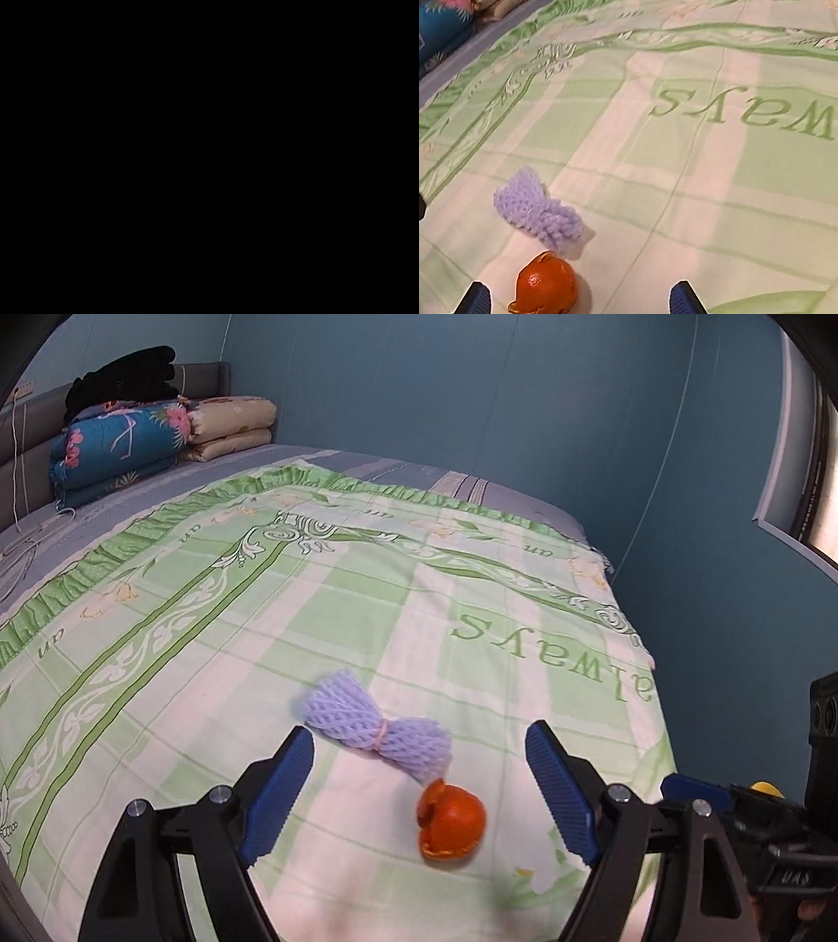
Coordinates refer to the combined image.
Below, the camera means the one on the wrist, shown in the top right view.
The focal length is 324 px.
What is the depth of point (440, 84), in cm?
103.5
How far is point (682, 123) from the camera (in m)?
0.34
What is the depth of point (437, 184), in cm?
52.0
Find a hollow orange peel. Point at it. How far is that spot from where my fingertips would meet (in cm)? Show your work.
Where the fingertips would meet: pixel (583, 291), depth ≈ 12.9 cm
Hollow orange peel: pixel (546, 290), depth ≈ 23.7 cm
Forward = object depth - fingertip depth = 23.7 - 12.9 = 10.8 cm
Right of the fingertips ≈ -2.7 cm
Down from the fingertips ≈ 3.0 cm
Straight-line distance = √(forward² + right² + down²) = √(10.8² + (-2.7)² + 3.0²) = 11.5 cm
